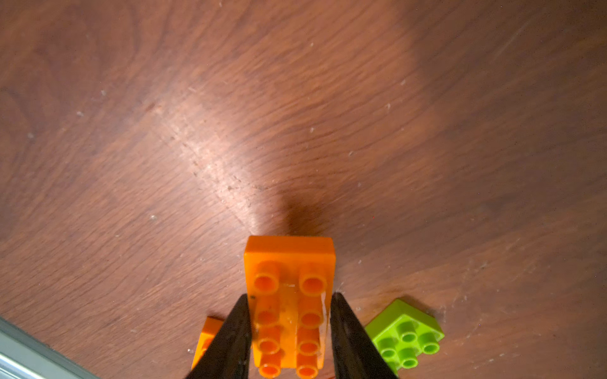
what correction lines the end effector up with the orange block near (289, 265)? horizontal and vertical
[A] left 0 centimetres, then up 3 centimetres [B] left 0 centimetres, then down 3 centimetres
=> [A]
